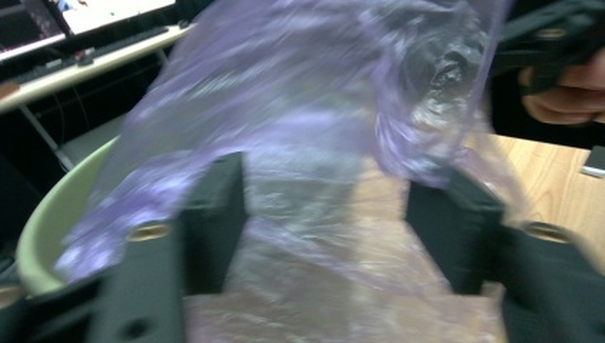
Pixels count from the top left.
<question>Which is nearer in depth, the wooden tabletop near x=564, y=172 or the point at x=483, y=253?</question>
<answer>The point at x=483, y=253.</answer>
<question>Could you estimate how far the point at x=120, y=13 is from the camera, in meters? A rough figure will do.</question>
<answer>1.68 m.</answer>
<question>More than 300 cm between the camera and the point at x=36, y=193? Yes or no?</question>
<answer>No.</answer>
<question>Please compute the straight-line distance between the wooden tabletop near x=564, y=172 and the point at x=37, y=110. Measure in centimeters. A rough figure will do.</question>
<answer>205 cm.</answer>
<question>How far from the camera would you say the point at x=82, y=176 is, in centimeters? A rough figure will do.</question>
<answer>23 cm.</answer>
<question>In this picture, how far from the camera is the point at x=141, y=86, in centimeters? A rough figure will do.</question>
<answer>198 cm.</answer>
